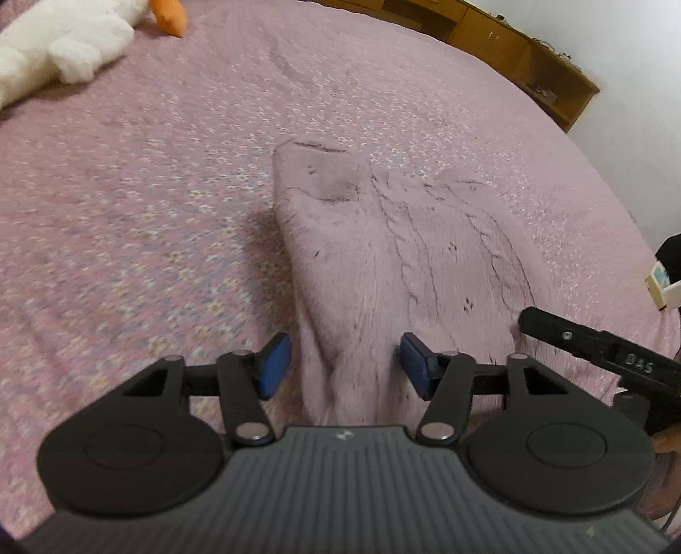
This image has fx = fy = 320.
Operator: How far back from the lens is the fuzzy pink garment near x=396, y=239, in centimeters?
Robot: about 20 centimeters
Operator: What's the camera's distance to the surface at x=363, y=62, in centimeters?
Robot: about 59 centimeters
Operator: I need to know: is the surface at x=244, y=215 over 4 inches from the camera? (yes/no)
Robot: yes
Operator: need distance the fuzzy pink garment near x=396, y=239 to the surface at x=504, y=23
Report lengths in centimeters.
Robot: about 266 centimeters
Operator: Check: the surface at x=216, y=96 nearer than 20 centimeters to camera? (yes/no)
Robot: no
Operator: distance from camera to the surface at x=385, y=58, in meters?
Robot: about 0.66 meters
